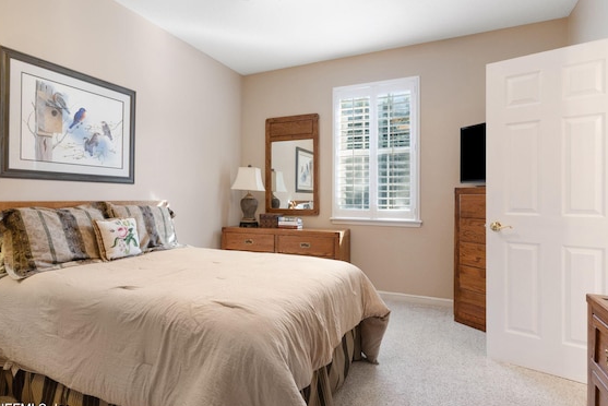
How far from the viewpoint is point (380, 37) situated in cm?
345

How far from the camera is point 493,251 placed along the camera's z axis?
234 centimetres

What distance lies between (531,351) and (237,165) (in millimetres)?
3543

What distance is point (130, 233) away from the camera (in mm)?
2385

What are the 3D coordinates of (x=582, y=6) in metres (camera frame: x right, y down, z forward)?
(2.26, -1.60, 2.75)

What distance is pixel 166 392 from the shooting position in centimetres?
124

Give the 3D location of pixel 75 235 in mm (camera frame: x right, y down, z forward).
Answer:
(-1442, 202, 2130)

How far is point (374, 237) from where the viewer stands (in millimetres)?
3835

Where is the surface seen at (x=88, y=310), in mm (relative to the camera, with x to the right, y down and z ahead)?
(-945, 471, 1488)

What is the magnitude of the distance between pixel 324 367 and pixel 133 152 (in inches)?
95.4

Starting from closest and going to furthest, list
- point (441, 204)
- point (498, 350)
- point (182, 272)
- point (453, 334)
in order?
point (182, 272), point (498, 350), point (453, 334), point (441, 204)

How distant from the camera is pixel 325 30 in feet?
10.8

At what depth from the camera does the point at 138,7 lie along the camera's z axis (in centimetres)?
286

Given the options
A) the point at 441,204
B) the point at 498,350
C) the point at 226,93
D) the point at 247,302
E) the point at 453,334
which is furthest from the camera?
the point at 226,93

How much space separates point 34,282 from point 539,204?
293 centimetres

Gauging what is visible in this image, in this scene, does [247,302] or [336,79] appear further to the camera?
[336,79]

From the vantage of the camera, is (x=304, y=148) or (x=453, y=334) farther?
(x=304, y=148)

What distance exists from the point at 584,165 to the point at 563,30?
186 cm

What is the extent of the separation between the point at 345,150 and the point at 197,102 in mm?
1761

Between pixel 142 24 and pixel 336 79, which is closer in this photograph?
pixel 142 24

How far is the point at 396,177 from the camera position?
375 cm

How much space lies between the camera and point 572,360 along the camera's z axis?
6.84 feet

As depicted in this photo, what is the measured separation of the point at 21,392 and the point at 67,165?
147 centimetres
